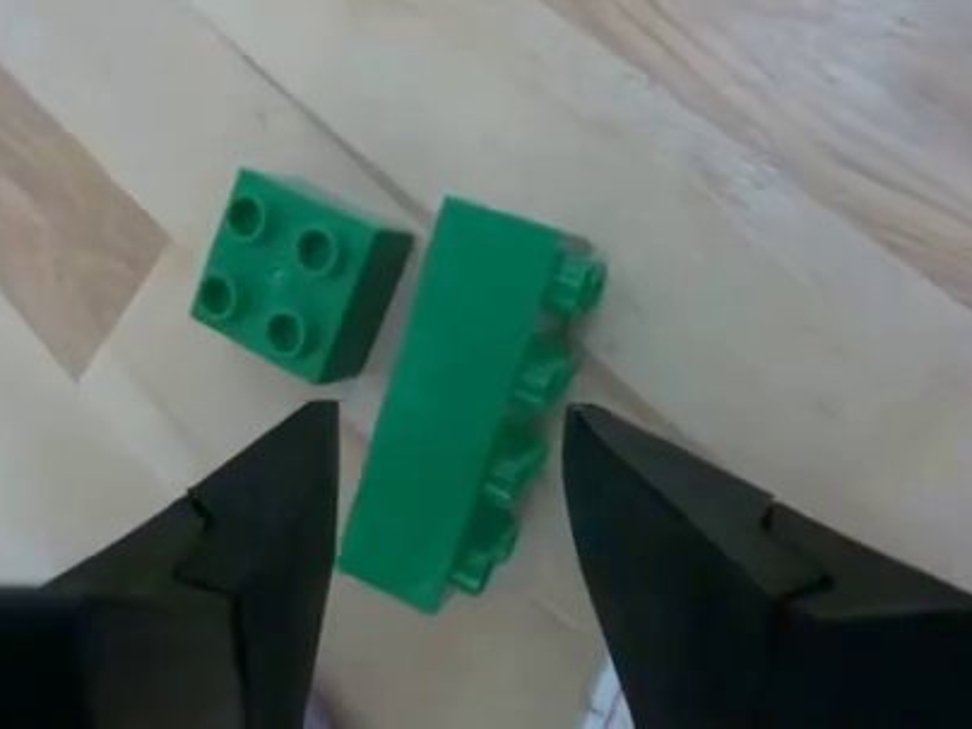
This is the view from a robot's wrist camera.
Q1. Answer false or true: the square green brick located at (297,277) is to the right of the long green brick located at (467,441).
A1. false

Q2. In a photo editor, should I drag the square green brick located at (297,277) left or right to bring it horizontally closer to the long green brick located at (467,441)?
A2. right

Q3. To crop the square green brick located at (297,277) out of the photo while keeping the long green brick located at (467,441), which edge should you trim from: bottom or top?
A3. top

